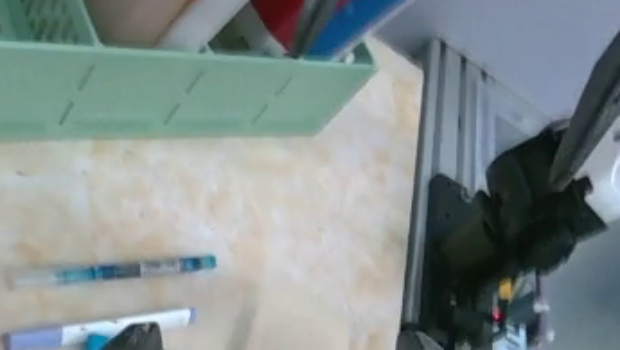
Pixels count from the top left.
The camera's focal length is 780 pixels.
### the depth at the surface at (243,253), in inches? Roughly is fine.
It's about 22 inches away.

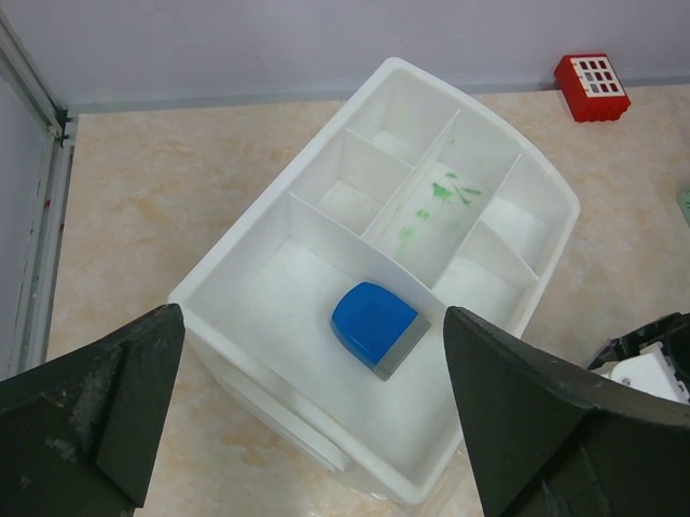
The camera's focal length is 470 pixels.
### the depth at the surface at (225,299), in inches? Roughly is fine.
It's about 11 inches away.

